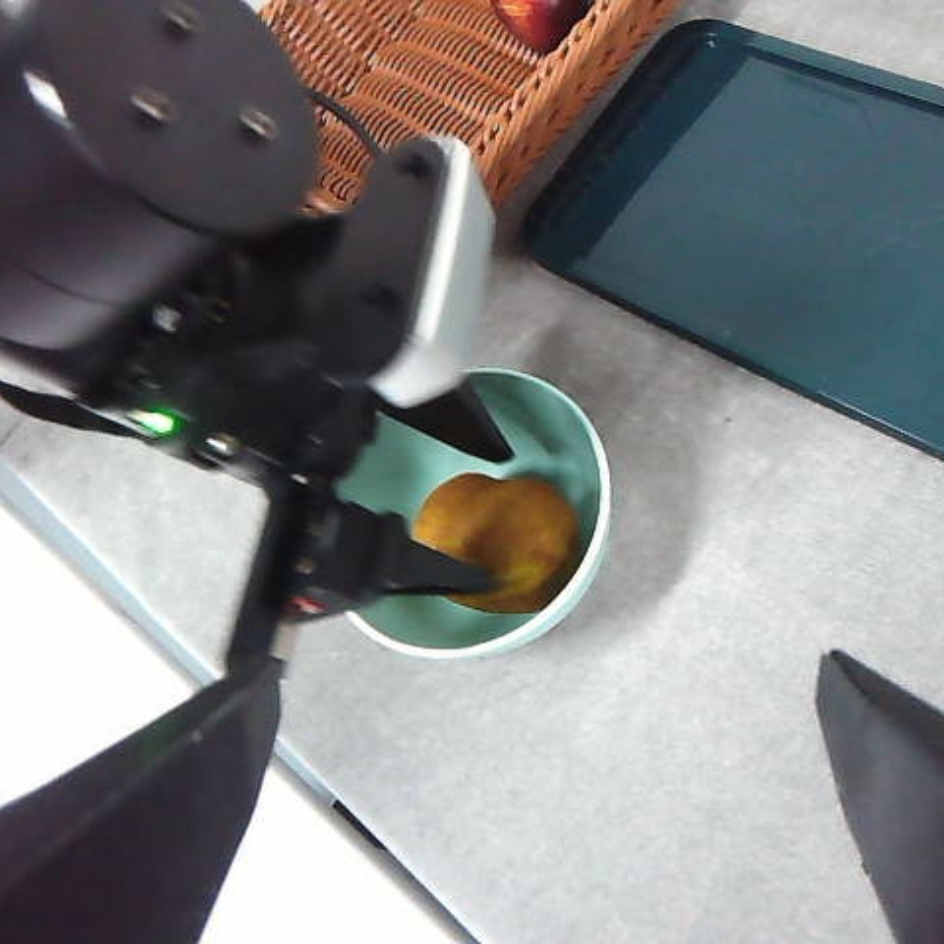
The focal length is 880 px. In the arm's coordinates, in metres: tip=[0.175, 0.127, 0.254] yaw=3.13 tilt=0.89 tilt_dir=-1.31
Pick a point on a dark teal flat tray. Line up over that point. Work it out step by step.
Dark teal flat tray: at (848, 236)
Spot straight below the gripper: (749, 835)
Gap right in the picture ~ 0.070 m
Gap up in the picture ~ 0.248 m
Picture right, in the arm's axes = (cos(yaw), sin(yaw)) = (cos(3.13), sin(3.13)) = (-1.000, 0.012)
Picture up, in the arm's axes = (-sin(yaw), cos(yaw)) = (-0.012, -1.000)
Move = gap right * picture right + gap up * picture up = 0.070 * (-1.000, 0.012) + 0.248 * (-0.012, -1.000) = (-0.073, -0.247) m
New position = tip + move = (0.175, 0.127) + (-0.073, -0.247) = (0.102, -0.120) m
Distance to move = sqrt((-0.073)**2 + (-0.247)**2) = 0.258 m
Lined up before moving (within 0.02 m)? 0.258 >= 0.02, so no
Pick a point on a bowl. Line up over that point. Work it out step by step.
Bowl: at (573, 463)
Spot straight below the gripper: (749, 835)
Gap right in the picture ~ -0.054 m
Gap up in the picture ~ 0.142 m
Picture right, in the arm's axes = (cos(yaw), sin(yaw)) = (cos(3.13), sin(3.13)) = (-1.000, 0.012)
Picture up, in the arm's axes = (-sin(yaw), cos(yaw)) = (-0.012, -1.000)
Move = gap right * picture right + gap up * picture up = -0.054 * (-1.000, 0.012) + 0.142 * (-0.012, -1.000) = (0.052, -0.143) m
New position = tip + move = (0.175, 0.127) + (0.052, -0.143) = (0.227, -0.016) m
Distance to move = sqrt(0.052**2 + (-0.143)**2) = 0.152 m
Lined up before moving (within 0.02 m)? 0.152 >= 0.02, so no
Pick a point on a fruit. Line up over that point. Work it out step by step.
Fruit: at (494, 537)
Spot straight below the gripper: (749, 835)
Gap right in the picture ~ -0.080 m
Gap up in the picture ~ 0.104 m
Picture right, in the arm's axes = (cos(yaw), sin(yaw)) = (cos(3.13), sin(3.13)) = (-1.000, 0.012)
Picture up, in the arm's axes = (-sin(yaw), cos(yaw)) = (-0.012, -1.000)
Move = gap right * picture right + gap up * picture up = -0.080 * (-1.000, 0.012) + 0.104 * (-0.012, -1.000) = (0.079, -0.105) m
New position = tip + move = (0.175, 0.127) + (0.079, -0.105) = (0.254, 0.022) m
Distance to move = sqrt(0.079**2 + (-0.105)**2) = 0.131 m
Lined up before moving (within 0.02 m)? 0.131 >= 0.02, so no
